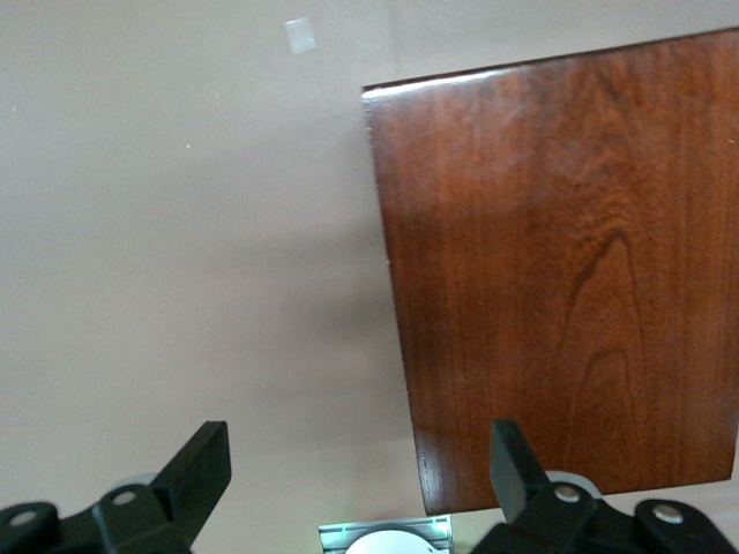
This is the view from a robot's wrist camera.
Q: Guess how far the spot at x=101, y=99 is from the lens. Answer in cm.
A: 46.7 cm
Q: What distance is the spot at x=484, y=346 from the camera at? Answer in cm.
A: 32.7 cm
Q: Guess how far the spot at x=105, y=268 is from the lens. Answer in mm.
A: 527 mm
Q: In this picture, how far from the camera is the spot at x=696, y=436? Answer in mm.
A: 353 mm
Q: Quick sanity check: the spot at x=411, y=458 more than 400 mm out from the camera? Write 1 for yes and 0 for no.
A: 1
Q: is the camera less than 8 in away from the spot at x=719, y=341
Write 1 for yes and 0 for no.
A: 0
